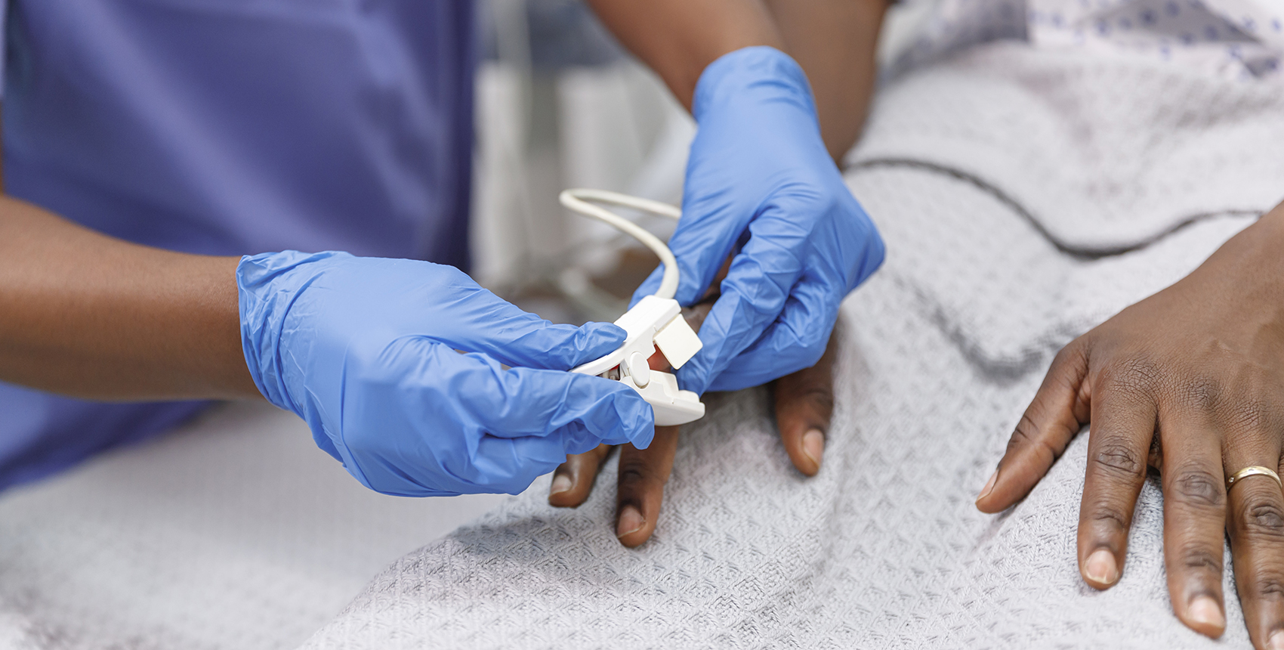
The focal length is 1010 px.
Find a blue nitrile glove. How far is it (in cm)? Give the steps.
Position in the image: (421, 378)
Endpoints: (240, 316), (649, 444)
Apparent size = sqrt((649 - 240)**2 + (444 - 316)**2) = 429 px
Real size ~ 17.0 cm
Depth = focal length * real size / apparent size = 1010 * 17.0 / 429 = 40.0 cm
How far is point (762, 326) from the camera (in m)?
0.482
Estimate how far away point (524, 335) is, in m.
0.417
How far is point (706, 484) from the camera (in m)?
0.468
